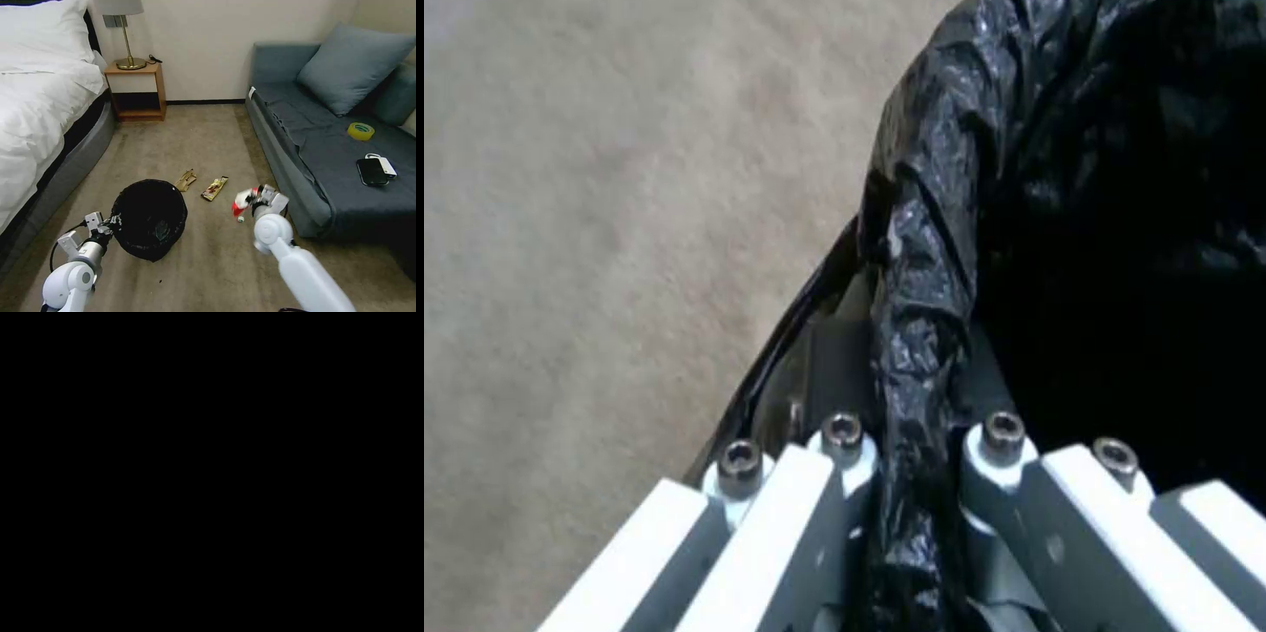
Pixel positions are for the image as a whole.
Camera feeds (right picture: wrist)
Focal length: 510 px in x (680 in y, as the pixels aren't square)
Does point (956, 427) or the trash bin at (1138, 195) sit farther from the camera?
the trash bin at (1138, 195)
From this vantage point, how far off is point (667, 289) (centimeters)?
46.9 centimeters
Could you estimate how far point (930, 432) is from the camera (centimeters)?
9.0 centimeters
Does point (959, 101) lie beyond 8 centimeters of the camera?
yes
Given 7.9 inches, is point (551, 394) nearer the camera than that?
no
